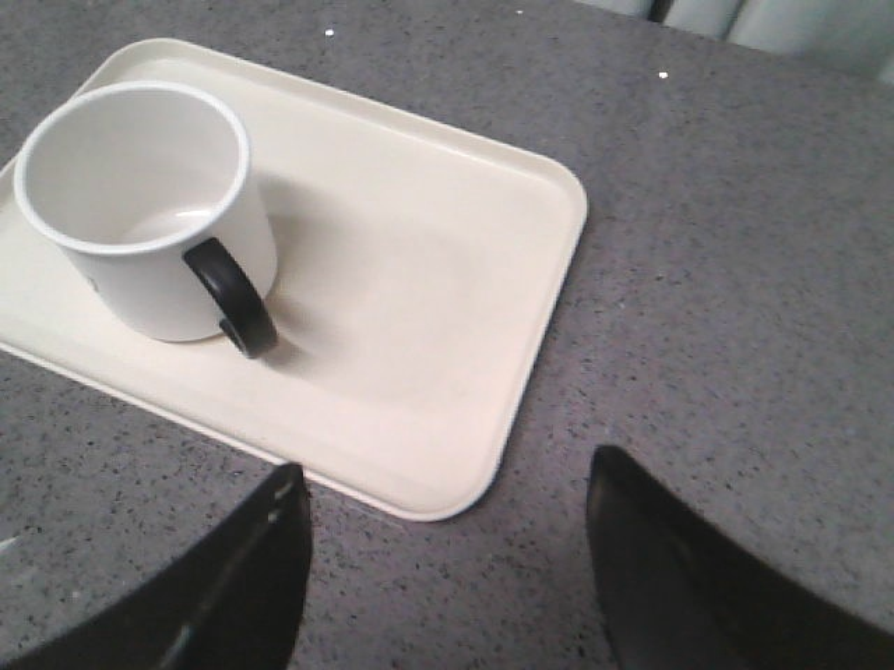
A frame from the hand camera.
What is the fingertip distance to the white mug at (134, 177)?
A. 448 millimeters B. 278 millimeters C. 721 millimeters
B
